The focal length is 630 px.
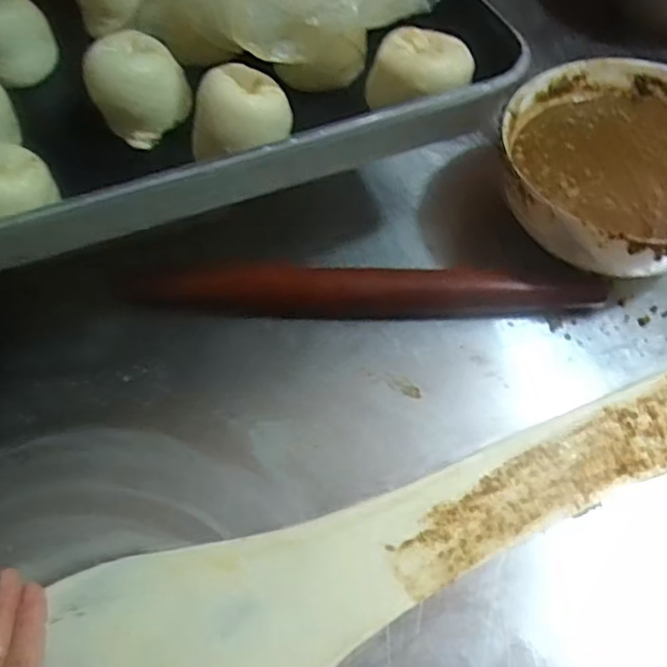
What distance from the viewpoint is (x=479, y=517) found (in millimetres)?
378

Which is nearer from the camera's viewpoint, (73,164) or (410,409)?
(410,409)

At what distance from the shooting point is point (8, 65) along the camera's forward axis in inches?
16.98

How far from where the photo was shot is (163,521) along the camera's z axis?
15.13 inches

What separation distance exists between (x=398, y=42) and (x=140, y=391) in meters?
0.283

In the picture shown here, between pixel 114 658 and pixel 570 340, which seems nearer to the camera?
pixel 114 658

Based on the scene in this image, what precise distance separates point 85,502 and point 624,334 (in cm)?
38.0

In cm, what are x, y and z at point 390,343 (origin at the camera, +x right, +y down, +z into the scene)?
(4.1, 0.7, 45.3)

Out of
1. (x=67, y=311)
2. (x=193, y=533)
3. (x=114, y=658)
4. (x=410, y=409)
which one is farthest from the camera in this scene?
(x=67, y=311)

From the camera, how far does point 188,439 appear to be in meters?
0.415

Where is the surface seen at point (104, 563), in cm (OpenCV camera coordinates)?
(-13.7, 13.7, 37.5)

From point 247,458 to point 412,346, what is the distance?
5.52 inches

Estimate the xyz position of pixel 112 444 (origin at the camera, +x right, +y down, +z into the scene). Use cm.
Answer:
(-14.6, 7.3, 41.5)

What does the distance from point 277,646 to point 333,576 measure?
47 mm

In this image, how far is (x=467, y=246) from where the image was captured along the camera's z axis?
0.477 meters

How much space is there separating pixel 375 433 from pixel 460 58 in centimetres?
23.9

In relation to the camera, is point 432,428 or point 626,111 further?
point 626,111

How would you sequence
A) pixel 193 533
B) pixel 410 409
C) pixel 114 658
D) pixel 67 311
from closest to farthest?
pixel 114 658 → pixel 193 533 → pixel 410 409 → pixel 67 311

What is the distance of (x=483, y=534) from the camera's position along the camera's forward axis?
37.3 centimetres

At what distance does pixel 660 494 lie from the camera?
384 millimetres

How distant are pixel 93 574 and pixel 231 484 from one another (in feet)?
0.309

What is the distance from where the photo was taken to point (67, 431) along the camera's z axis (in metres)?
0.419

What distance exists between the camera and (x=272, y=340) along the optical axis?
0.456 metres
